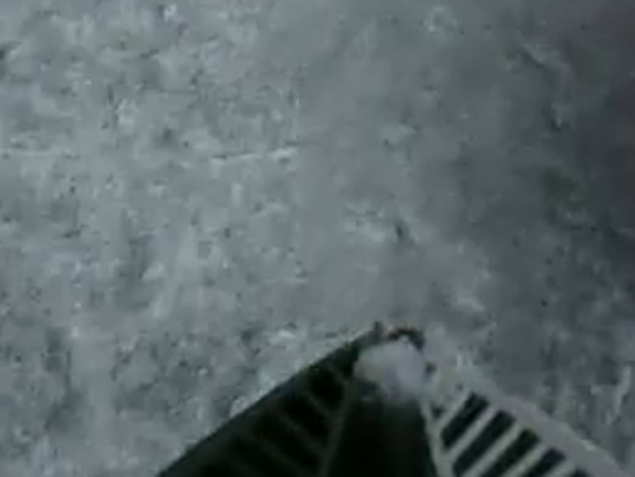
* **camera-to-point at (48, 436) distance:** 0.198m
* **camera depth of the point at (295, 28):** 0.263m
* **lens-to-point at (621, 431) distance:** 0.235m
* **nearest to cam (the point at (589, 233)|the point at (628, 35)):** the point at (589, 233)
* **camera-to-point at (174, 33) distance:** 0.250m
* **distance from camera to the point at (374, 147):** 0.252m
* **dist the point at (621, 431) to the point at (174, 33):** 0.131m
